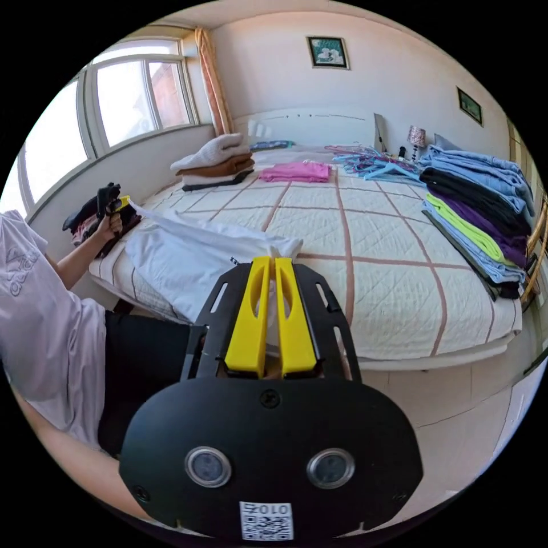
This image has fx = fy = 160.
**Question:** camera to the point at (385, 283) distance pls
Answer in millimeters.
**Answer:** 230 mm from the camera.

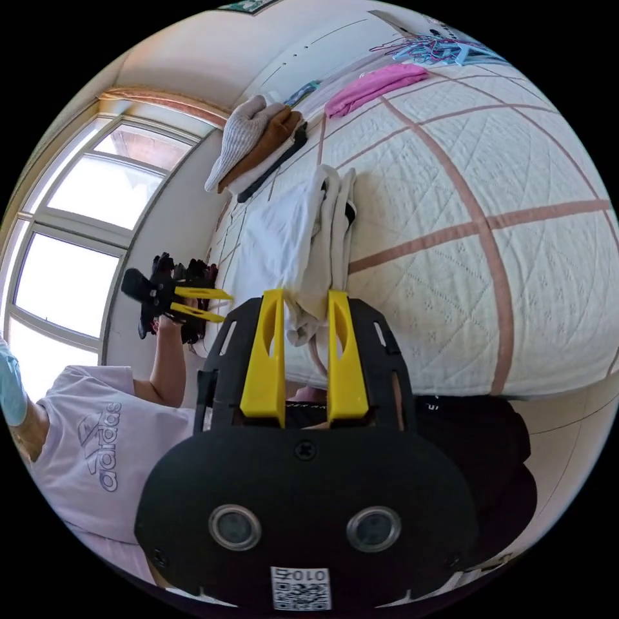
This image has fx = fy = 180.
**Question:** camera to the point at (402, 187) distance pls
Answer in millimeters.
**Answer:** 144 mm from the camera.

